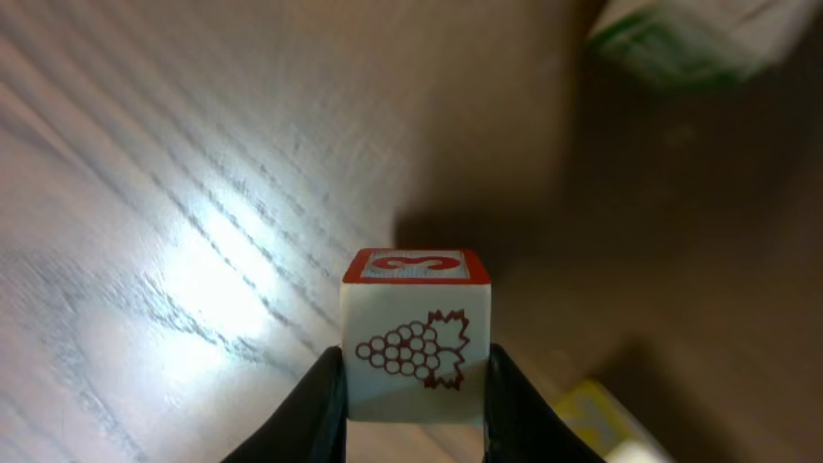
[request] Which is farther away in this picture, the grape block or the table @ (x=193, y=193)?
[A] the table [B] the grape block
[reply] A
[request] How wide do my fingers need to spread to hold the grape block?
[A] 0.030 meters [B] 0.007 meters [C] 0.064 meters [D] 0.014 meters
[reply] A
